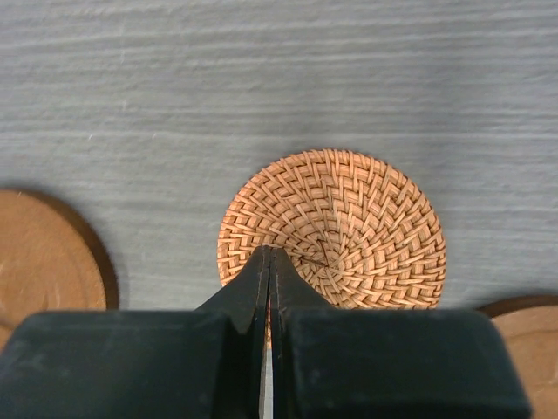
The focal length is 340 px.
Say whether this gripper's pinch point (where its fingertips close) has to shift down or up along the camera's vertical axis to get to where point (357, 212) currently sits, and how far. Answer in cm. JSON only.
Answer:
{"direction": "up", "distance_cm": 1.8}

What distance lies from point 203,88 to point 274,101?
3.3cm

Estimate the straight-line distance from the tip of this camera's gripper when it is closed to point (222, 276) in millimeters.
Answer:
25

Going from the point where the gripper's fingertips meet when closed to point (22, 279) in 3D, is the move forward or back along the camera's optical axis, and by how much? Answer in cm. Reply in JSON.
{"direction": "forward", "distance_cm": 2.3}

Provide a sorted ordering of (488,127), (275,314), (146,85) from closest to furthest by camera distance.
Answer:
1. (275,314)
2. (488,127)
3. (146,85)

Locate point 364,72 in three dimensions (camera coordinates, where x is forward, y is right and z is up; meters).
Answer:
(0.142, 0.037, 0.058)

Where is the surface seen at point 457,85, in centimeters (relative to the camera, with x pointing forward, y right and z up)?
(13.7, 7.4, 5.2)

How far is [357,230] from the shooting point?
145 millimetres

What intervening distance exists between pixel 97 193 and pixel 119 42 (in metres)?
0.072

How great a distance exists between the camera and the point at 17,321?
17.7 cm

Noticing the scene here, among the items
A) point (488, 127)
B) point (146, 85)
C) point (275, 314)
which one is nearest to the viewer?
point (275, 314)

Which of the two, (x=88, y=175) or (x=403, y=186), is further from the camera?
(x=88, y=175)

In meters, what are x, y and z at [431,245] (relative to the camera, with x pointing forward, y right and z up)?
(0.142, 0.065, -0.013)

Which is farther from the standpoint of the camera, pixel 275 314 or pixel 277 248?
pixel 277 248

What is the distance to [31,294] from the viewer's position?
173 mm

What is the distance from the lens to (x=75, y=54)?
0.162 metres

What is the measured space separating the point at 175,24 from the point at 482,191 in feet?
0.494

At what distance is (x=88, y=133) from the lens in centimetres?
16.6

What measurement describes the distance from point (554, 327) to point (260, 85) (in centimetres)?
15.4

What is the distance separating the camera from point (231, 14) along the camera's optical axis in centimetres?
14.7

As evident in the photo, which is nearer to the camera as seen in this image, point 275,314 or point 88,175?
point 275,314

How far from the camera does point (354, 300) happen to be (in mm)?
149

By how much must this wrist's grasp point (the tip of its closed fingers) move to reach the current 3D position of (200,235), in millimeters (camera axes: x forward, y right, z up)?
(13, -33, 7)

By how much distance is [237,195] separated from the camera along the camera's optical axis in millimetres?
149

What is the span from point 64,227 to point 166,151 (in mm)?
61

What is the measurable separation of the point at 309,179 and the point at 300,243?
2.8 cm

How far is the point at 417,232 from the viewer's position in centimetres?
14.2
